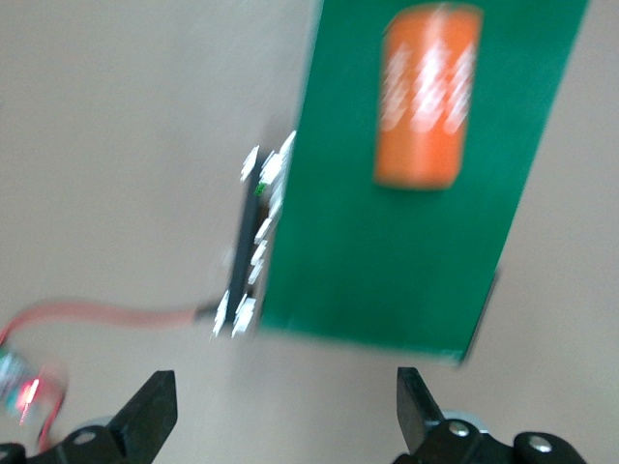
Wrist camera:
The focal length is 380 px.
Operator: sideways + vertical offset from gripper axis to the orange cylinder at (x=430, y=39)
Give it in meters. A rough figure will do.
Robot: 0.07 right, then 0.16 up
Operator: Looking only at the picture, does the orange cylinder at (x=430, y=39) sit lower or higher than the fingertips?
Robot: higher
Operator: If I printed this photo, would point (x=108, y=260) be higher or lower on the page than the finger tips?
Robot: higher
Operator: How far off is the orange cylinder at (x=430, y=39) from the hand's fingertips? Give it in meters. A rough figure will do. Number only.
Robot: 0.18
